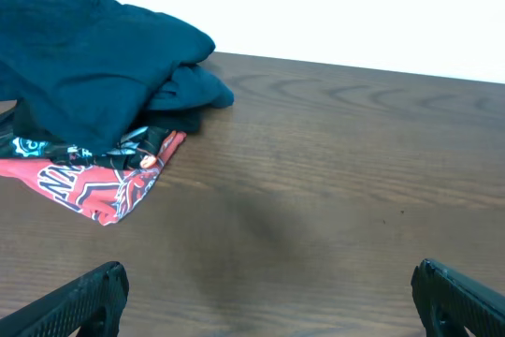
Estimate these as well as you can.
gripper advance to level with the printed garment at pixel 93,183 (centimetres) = 27.7
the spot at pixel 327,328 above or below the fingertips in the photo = below
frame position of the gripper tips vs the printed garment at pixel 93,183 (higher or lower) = lower
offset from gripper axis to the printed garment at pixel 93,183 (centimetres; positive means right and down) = (-23.5, 11.9)
